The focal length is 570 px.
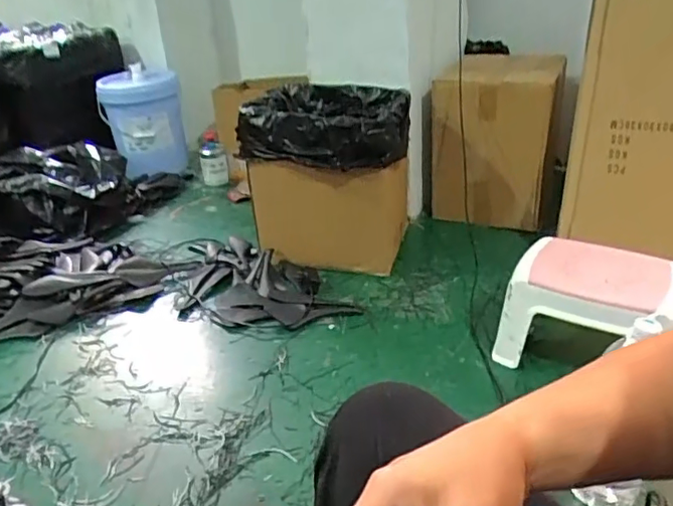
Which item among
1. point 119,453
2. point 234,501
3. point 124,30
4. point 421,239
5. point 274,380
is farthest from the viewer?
point 124,30

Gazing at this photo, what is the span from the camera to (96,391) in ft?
3.734

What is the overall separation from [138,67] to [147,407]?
3.905 ft

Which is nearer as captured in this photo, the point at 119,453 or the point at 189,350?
the point at 119,453

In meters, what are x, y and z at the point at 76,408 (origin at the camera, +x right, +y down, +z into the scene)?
(-0.508, 0.305, 1.099)

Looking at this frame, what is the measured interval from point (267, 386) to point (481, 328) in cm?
48.1

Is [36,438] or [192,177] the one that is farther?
[192,177]

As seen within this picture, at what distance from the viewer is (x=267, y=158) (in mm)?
1319

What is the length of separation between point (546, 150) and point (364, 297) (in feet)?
2.338

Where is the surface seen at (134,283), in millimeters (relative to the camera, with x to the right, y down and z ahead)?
(-512, 76, 1422)

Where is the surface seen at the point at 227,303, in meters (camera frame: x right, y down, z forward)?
(-0.260, 0.120, 1.351)

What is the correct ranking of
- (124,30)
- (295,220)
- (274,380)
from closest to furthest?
1. (274,380)
2. (295,220)
3. (124,30)

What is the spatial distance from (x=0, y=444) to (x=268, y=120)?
83.2 centimetres

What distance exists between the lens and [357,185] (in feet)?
4.426

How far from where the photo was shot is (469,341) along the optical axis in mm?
1223

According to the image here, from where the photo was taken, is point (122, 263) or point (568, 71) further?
point (568, 71)

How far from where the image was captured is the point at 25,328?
51.17 inches

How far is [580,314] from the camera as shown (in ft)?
3.365

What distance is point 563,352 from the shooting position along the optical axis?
3.965 ft

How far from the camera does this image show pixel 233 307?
1.336m

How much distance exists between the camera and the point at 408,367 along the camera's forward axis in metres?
1.160

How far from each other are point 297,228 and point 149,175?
81.1 centimetres

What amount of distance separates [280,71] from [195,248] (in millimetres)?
748
